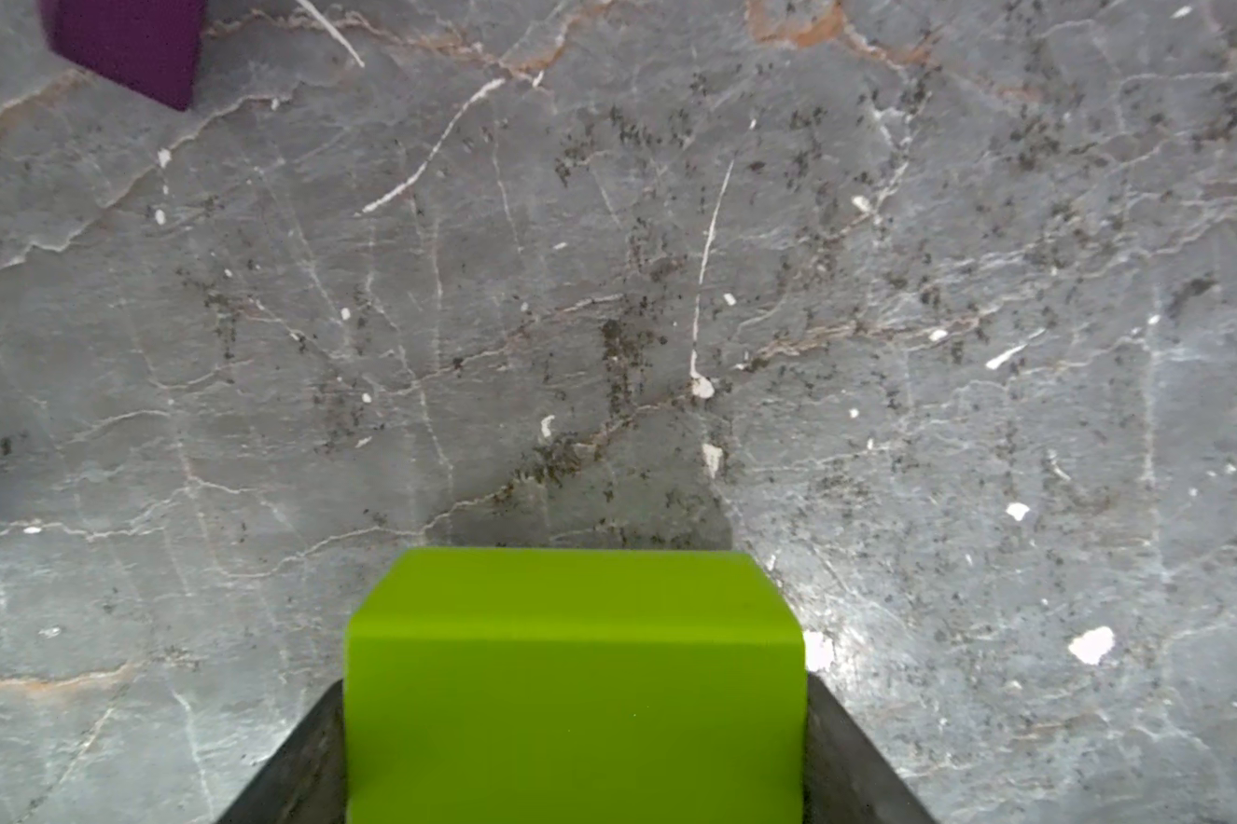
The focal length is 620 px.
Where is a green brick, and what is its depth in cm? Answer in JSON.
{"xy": [579, 693], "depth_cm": 7.8}
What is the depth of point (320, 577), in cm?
11.5
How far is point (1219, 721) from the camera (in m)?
0.11
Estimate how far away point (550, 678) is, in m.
0.08
